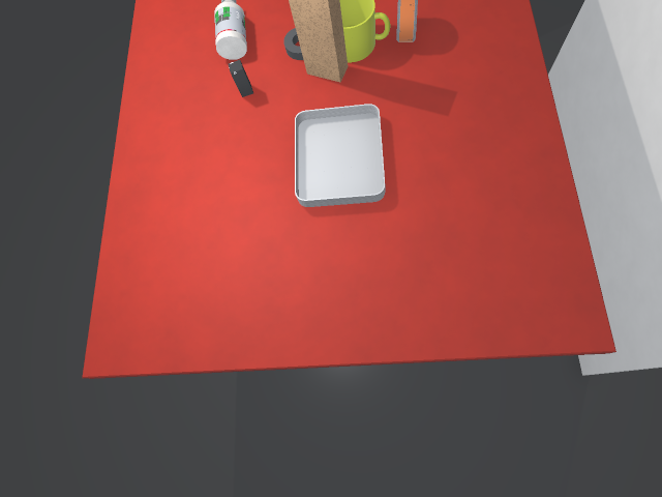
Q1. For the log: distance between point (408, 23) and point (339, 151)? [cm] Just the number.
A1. 26.2

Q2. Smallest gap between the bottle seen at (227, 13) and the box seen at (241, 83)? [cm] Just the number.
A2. 7.0

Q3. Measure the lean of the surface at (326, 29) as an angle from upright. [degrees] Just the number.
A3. 0

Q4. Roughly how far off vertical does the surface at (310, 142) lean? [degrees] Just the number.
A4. 90

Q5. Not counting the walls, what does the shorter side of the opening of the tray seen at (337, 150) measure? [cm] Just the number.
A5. 15.0

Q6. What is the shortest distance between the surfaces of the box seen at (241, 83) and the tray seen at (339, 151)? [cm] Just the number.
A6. 12.1

